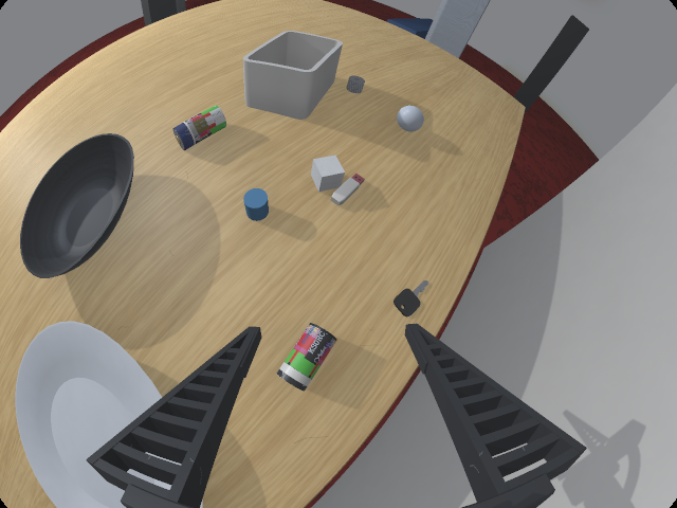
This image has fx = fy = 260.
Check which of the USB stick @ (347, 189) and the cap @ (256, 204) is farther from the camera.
the USB stick
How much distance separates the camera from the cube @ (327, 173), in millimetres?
253mm
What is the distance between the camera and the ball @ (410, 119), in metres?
0.316m
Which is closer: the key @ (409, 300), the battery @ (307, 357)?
the battery
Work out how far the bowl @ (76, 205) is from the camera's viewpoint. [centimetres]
20.2cm
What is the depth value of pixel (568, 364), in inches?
11.6in
